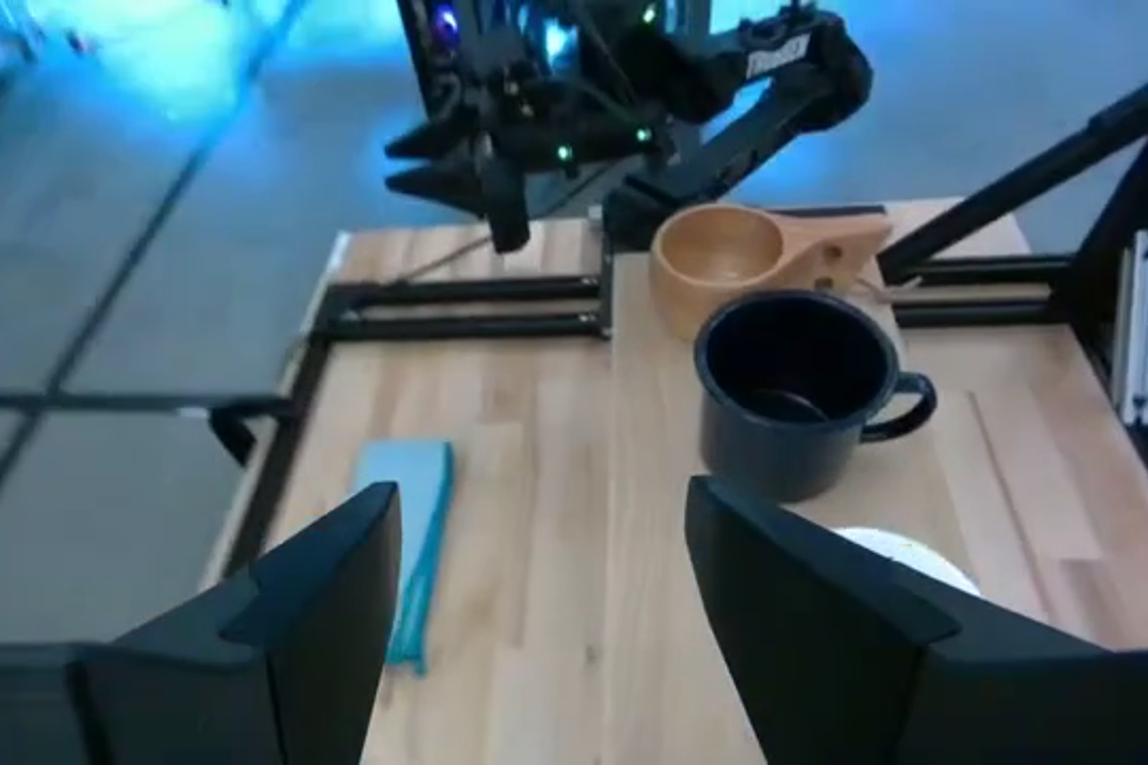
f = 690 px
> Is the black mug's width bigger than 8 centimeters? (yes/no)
yes
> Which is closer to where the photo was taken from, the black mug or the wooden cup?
the black mug
